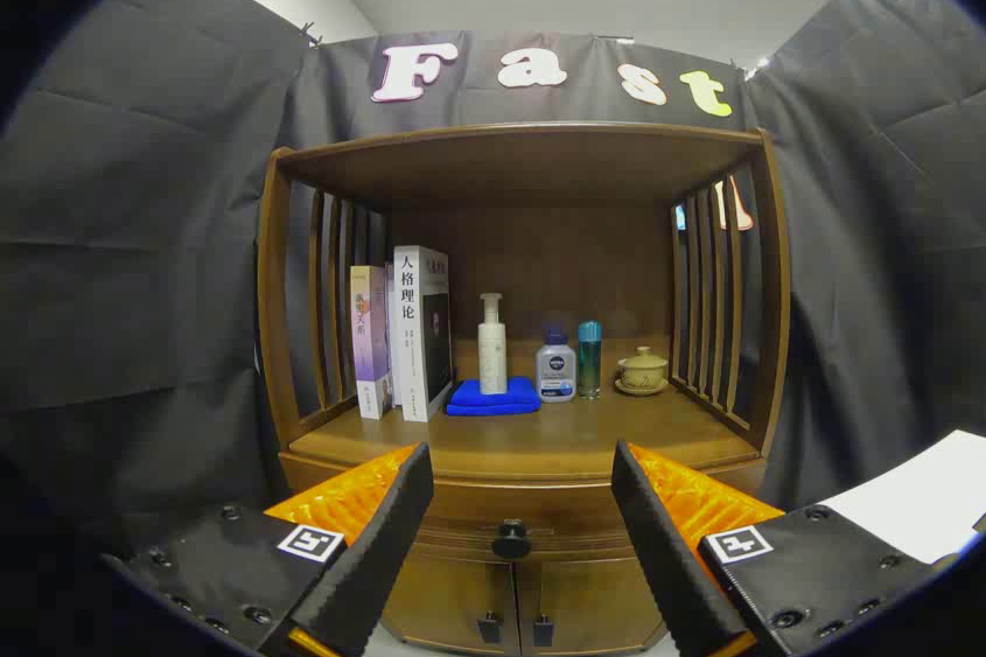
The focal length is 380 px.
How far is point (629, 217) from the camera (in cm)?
66.4
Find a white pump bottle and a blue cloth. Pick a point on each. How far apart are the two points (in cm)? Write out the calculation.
White pump bottle: pixel (489, 330), depth: about 57.1 cm
Blue cloth: pixel (473, 403), depth: about 50.8 cm
Gap across the image: about 11.2 cm
Depth gap = 57.1 - 50.8 = 6.3 cm
Distance = sqrt(gap across the image^2 + depth gap^2) = sqrt(11.2^2 + 6.3^2) = 12.9 cm
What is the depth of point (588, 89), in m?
1.093
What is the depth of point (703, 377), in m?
0.513
